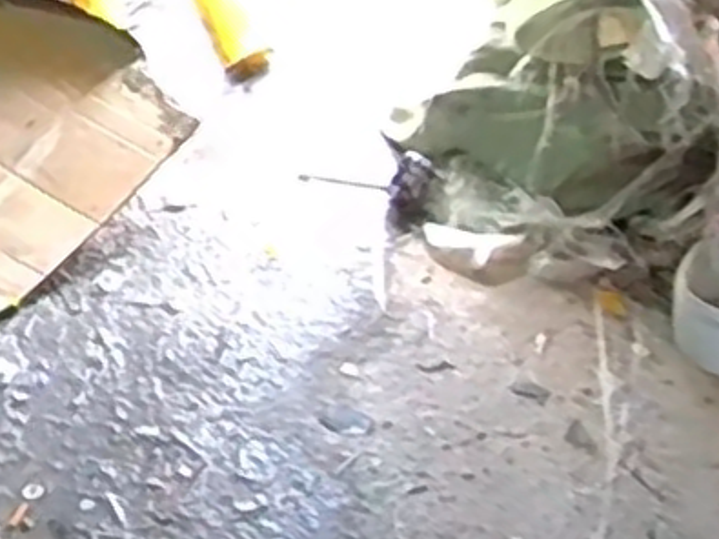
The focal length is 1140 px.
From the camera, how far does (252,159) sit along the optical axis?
174.6 centimetres

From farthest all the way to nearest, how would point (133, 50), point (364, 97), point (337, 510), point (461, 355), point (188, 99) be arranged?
point (364, 97)
point (188, 99)
point (133, 50)
point (461, 355)
point (337, 510)

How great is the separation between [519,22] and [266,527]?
0.780m

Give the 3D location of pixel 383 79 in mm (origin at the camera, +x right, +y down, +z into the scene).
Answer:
(45, -362, 2177)

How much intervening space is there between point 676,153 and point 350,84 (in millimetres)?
710

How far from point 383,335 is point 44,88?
2.030 feet

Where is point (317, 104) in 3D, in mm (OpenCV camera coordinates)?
(-71, -280, 1943)

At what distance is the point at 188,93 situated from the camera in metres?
1.864

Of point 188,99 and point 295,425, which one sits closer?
point 295,425

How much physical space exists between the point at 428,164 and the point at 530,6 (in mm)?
262

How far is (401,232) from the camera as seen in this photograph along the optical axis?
159.6 centimetres

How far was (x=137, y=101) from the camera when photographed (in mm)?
1612

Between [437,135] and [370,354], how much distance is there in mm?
396

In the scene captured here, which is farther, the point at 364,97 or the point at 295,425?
the point at 364,97

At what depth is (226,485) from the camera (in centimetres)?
124.6

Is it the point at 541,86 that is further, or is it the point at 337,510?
the point at 541,86

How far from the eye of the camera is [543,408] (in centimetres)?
135.9

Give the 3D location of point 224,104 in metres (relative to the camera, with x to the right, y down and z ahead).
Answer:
(-0.218, -0.266, 1.850)

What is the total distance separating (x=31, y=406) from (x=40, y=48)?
1.979ft

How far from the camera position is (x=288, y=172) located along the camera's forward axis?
1730mm

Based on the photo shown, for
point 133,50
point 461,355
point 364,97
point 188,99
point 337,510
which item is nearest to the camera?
point 337,510

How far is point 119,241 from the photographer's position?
156.1 centimetres

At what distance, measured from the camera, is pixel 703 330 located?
1442mm
